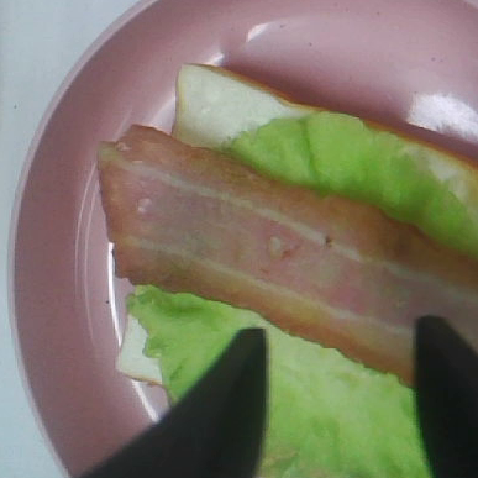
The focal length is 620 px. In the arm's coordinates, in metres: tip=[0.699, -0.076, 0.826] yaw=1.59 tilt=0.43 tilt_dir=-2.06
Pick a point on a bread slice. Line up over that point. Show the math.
Bread slice: pixel (213, 100)
Where the gripper would land: (394, 297)
Error right in the picture ≈ -0.064 m
Error up in the picture ≈ 0.052 m
Picture right, in the arm's axes = (cos(yaw), sin(yaw)) = (cos(1.59), sin(1.59)) = (-0.019, 1.000)
Picture up, in the arm's axes = (-sin(yaw), cos(yaw)) = (-1.000, -0.019)
Move = error right · picture right + error up · picture up = -0.064 · (-0.019, 1.000) + 0.052 · (-1.000, -0.019) = (-0.051, -0.065) m
Goal = tip + move = (0.699, -0.076) + (-0.051, -0.065) = (0.648, -0.141) m
Length of the move = √((-0.051)² + (-0.065)²) = 0.083 m
Already lined up (within 0.02 m)? 0.083 ≥ 0.02, so no
